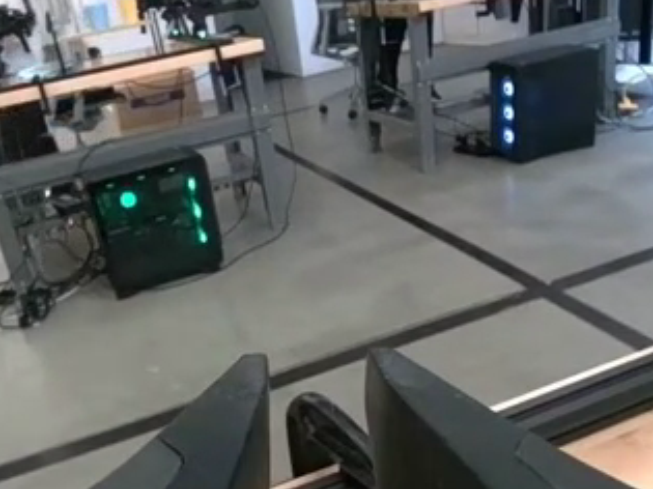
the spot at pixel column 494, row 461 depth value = 0.070 meters.
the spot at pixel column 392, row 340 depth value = 2.096 meters.
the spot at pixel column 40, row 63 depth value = 2.734 meters.
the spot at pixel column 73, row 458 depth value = 1.722 meters.
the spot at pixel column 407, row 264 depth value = 2.580 meters.
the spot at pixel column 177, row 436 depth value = 0.073 meters.
